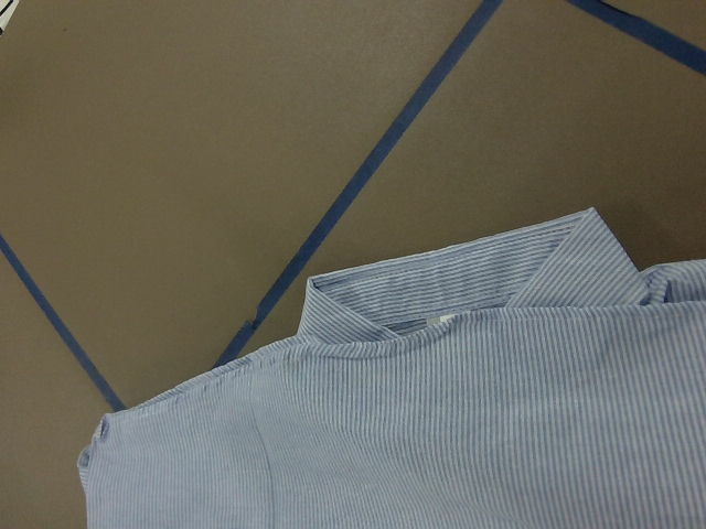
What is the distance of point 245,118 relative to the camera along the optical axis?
353 millimetres

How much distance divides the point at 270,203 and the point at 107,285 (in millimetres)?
159

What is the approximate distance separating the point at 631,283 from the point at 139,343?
324 mm

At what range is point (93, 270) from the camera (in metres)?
0.404

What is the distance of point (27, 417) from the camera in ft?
1.391

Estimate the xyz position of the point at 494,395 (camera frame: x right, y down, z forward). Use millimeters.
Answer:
(70, 66, 255)

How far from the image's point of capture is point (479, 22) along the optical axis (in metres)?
0.291

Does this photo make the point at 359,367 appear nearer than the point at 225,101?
Yes

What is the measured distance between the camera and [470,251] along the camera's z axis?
0.277 meters

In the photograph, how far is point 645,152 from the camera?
25.0 cm

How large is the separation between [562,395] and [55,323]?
386 mm

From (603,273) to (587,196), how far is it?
4.6 cm

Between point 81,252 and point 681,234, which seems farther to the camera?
point 81,252

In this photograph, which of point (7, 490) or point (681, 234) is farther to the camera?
point (7, 490)

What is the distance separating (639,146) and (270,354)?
22.7 centimetres

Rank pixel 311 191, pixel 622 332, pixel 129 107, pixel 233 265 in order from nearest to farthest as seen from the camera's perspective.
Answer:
pixel 622 332 → pixel 311 191 → pixel 233 265 → pixel 129 107

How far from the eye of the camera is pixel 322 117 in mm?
328

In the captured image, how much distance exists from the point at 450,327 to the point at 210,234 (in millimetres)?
184

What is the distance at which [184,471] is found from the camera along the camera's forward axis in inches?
13.72

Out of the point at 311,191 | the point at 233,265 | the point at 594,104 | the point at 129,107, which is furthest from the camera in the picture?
the point at 129,107

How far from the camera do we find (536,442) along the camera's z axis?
0.242 meters

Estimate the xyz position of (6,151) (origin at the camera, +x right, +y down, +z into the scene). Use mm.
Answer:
(-319, -102, 465)

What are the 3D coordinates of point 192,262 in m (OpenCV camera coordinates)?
(-0.115, 0.000, 0.362)
